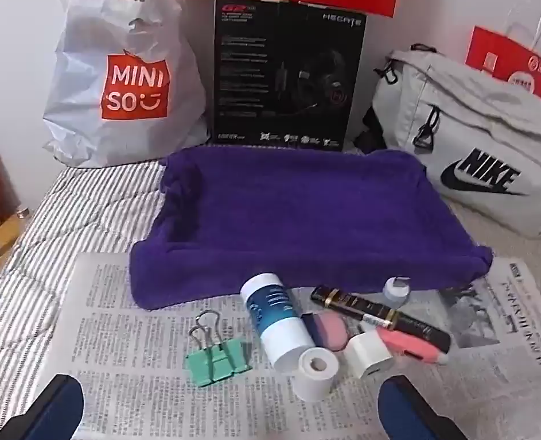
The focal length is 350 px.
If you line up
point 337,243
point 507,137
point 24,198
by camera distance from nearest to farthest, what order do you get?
point 337,243 → point 507,137 → point 24,198

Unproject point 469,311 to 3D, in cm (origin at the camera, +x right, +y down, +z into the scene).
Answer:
(21.1, 8.6, 32.0)

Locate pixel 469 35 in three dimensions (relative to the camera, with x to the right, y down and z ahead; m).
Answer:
(0.381, -0.363, 0.525)

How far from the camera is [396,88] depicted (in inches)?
20.08

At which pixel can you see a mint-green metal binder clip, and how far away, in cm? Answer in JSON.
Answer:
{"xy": [217, 359], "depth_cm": 24.0}

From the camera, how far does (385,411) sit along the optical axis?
0.327ft

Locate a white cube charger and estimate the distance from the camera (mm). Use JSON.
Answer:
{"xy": [369, 354], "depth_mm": 247}

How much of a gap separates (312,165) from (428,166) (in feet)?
0.575

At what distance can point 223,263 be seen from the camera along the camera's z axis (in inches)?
11.66

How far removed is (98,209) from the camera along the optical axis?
396 millimetres

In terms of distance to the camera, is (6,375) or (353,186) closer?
(6,375)

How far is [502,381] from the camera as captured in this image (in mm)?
251

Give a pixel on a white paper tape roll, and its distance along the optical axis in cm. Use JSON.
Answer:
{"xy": [315, 373], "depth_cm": 22.3}

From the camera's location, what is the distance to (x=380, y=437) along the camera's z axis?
0.682ft

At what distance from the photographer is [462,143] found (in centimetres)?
44.6

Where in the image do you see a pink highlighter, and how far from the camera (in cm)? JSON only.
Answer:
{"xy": [412, 345], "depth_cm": 27.1}

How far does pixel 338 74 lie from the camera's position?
1.597 feet

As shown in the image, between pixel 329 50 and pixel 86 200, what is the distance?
39.0cm

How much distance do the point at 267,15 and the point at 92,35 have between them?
0.228m

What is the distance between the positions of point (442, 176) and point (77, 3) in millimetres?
532

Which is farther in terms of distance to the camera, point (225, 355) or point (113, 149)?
point (113, 149)

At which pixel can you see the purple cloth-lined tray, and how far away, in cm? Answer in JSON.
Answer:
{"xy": [306, 217], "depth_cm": 40.5}

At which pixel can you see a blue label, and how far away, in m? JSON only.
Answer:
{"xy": [276, 324], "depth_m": 0.252}
